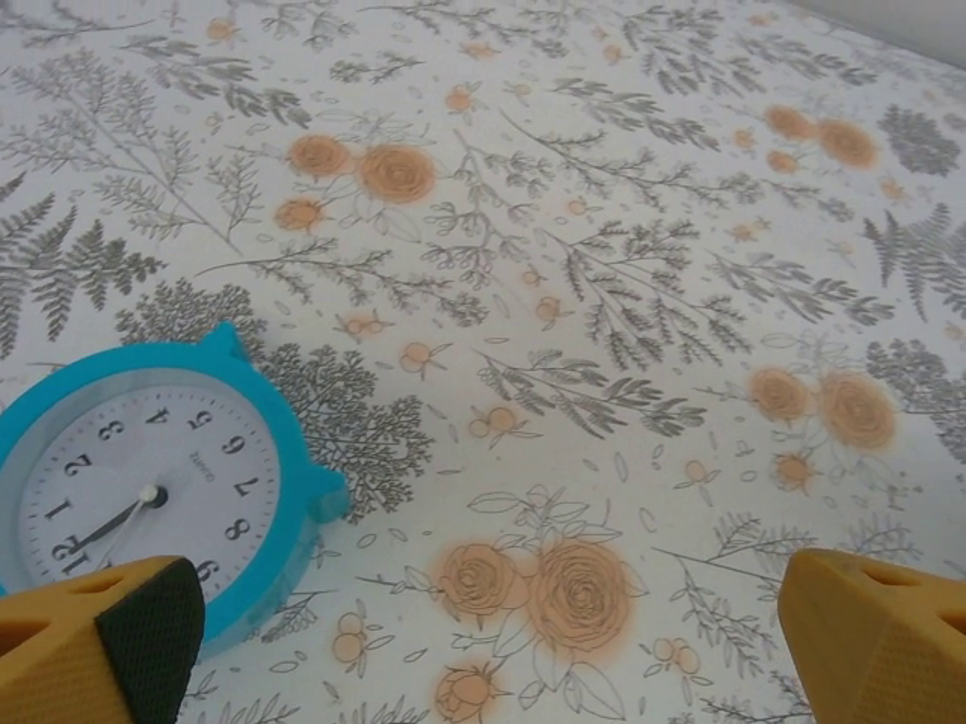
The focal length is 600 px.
Operator: How big is the gap between the gripper tips and the teal alarm clock at column 153, row 448 (centimeters)? Reply in plain English.
Robot: Estimated at 16 cm.
